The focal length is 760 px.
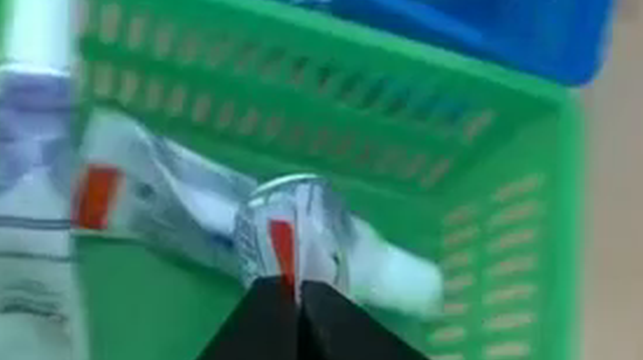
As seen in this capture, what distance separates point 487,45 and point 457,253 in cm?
5.8

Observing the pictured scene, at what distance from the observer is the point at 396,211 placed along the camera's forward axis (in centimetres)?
22.7

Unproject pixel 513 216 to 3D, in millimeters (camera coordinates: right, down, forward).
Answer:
(48, 9, 201)

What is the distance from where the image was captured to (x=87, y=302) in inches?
7.65

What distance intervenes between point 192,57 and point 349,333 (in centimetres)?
11.7

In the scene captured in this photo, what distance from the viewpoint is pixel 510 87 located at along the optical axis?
0.190 metres

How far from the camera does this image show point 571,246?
0.182m

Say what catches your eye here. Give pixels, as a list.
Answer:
- crimped tube (295, 237)

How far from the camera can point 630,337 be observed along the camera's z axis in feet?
0.792

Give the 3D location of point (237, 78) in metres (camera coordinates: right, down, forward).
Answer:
(-0.022, -0.026, 0.194)

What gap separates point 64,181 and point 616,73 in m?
0.197

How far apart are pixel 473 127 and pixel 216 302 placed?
0.270 feet

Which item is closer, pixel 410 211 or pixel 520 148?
pixel 520 148

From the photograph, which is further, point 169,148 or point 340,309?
point 169,148

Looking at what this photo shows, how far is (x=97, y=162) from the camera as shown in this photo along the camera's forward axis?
19.0 centimetres

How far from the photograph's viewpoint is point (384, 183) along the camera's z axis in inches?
8.79

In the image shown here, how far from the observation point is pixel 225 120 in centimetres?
20.7

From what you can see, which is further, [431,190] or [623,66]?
[623,66]
